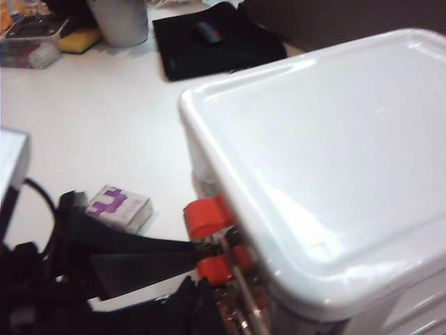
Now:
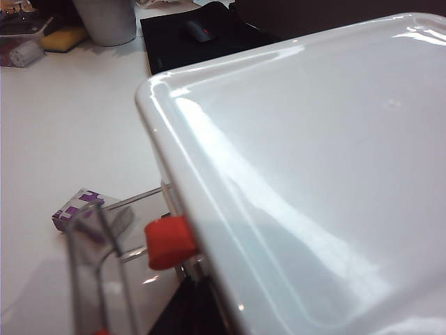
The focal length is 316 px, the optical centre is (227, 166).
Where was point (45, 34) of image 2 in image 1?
[62, 36]
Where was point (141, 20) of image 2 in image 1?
[154, 21]
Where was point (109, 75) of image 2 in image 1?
[124, 76]
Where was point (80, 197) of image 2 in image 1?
[104, 193]
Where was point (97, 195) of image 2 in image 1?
[120, 191]
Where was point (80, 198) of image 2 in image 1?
[104, 194]
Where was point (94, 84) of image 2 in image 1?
[111, 84]
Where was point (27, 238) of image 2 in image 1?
hidden
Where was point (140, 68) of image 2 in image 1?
[154, 68]
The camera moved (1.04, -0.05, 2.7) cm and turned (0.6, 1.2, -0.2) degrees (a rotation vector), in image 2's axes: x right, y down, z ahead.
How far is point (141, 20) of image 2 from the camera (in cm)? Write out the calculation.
Match in image 1: (154, 21)
Lens distortion: small
With the camera's turn undone = (154, 21) rotated by (-0.6, -1.2, 0.2) degrees = (148, 24)
Parallax in x = 148 - 141 = 7 px, too small to triangulate
Depth by eye: about 91.1 cm
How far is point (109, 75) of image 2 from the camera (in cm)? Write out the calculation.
Match in image 1: (124, 76)
Lens distortion: small
With the camera's turn undone = (124, 76) rotated by (-0.6, -1.2, 0.2) degrees = (117, 79)
Parallax in x = 117 - 109 = 8 px, too small to triangulate
Depth by eye: about 71.0 cm
